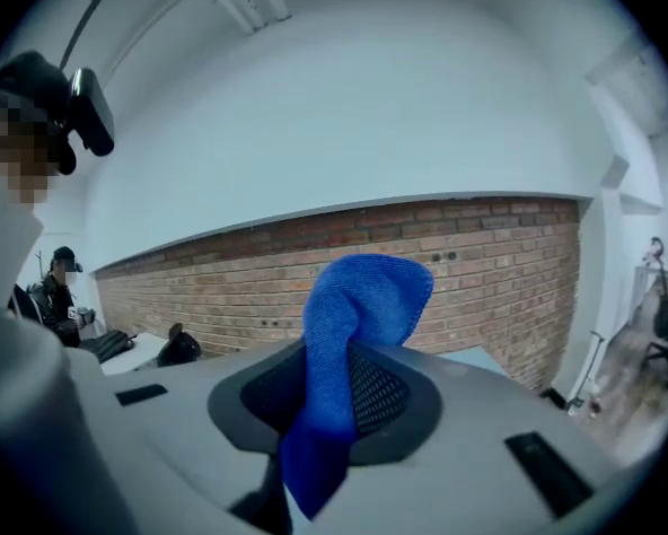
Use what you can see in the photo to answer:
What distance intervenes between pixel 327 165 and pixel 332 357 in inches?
23.06

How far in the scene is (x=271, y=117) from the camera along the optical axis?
52.3 centimetres

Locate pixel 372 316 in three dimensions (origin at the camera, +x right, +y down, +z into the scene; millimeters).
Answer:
(26, 32, 109)

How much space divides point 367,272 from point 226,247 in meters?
0.878

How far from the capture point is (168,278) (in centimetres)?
87.9

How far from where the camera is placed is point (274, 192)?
1.844 feet

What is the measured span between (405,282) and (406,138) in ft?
2.013

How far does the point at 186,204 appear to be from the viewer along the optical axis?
629 mm

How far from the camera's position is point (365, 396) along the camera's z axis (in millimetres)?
88

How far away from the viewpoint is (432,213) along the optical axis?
623 millimetres

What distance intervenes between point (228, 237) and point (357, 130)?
0.750 m

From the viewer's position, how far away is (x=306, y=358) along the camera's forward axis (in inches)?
3.97

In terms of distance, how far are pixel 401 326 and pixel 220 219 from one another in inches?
29.63

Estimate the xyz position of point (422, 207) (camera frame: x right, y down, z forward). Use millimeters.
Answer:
(359, -239, 625)

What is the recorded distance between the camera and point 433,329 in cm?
68.2

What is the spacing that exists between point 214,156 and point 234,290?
2.156 ft

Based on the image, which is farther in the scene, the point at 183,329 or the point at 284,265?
the point at 183,329

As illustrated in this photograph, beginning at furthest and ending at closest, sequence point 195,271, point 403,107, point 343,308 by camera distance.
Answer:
point 195,271, point 403,107, point 343,308

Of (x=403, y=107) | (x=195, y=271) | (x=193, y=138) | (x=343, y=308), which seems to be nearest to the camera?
(x=343, y=308)

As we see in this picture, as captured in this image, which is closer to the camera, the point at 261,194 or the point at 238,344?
the point at 261,194

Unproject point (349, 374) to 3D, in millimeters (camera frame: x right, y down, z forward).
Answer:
(10, 69, 101)

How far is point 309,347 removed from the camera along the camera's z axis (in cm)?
10.1

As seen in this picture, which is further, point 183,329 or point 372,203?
point 183,329
